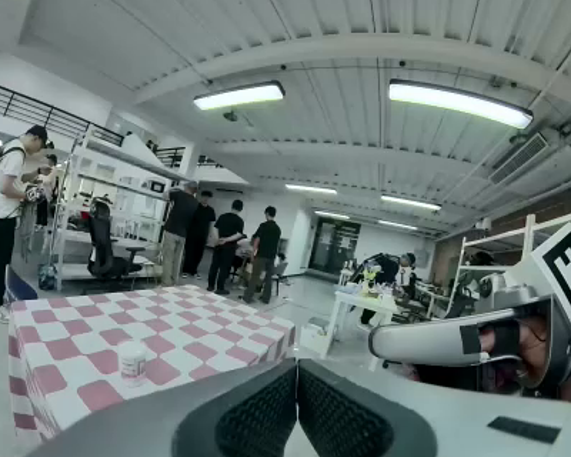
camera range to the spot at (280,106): 2.8m
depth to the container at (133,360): 0.3m
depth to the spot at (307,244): 5.7m
